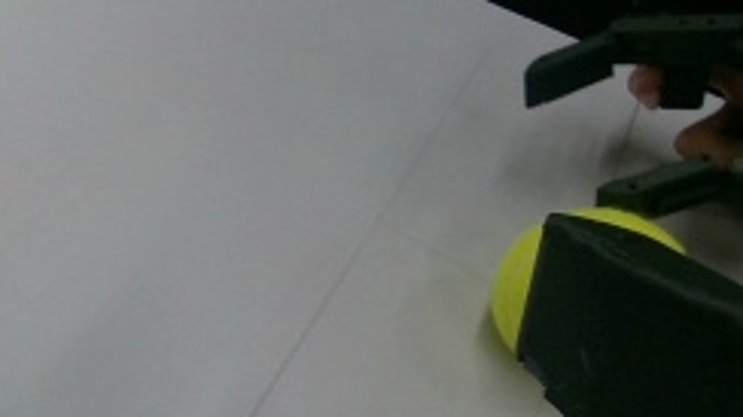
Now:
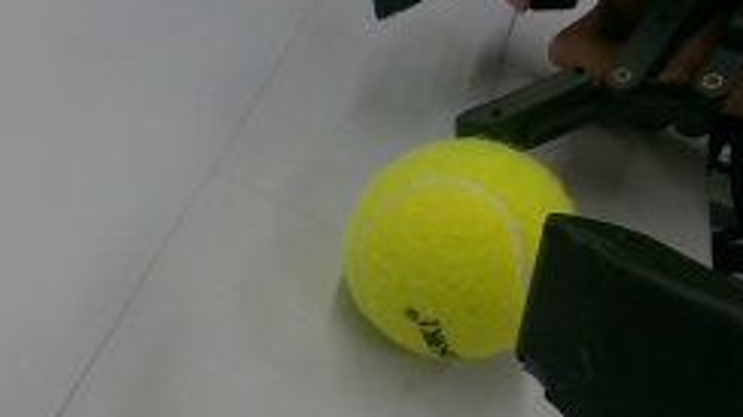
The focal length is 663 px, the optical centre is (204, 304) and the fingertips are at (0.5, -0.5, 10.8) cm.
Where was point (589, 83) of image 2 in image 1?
[713, 168]
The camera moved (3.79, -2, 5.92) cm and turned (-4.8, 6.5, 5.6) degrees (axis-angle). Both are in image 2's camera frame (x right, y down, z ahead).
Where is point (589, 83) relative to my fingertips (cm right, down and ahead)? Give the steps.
Match in image 1: (713, 168)
Lens distortion: small
With the camera's turn undone = (713, 168) rotated by (4.8, -6.5, -5.6) degrees = (595, 78)
Parallax in x = 595 - 589 = 6 px, too small to triangulate
Estimated depth ~ 20.4 cm
Right of the camera ~ 12.0 cm
Down from the camera ~ -6.9 cm
From the fingertips = (right, down, depth) - fingertips = (12.0, -6.9, 20.4) - (0.5, -0.5, 10.8) = (11.5, -6.4, 9.6) cm
Between the fingers? no
